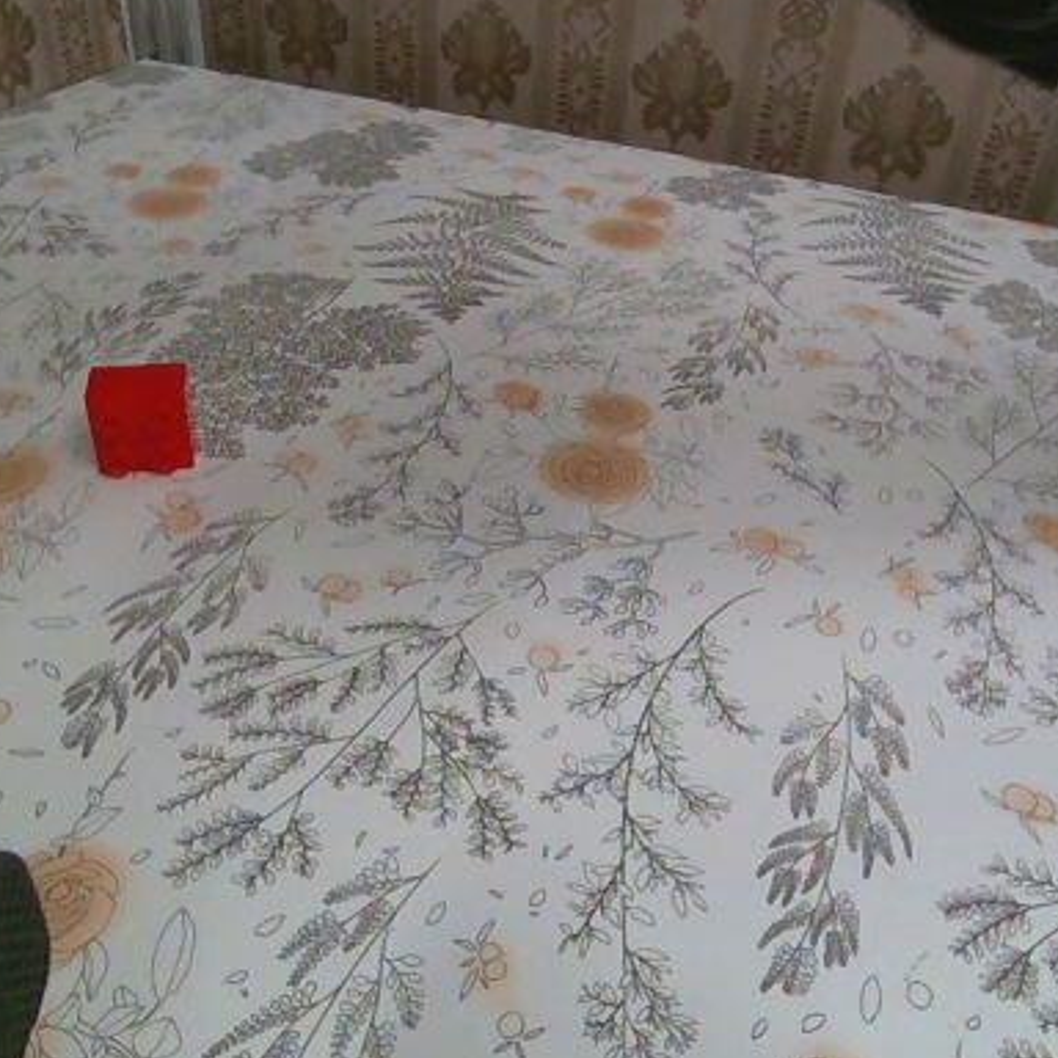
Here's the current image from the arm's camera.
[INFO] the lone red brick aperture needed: 0.032 m
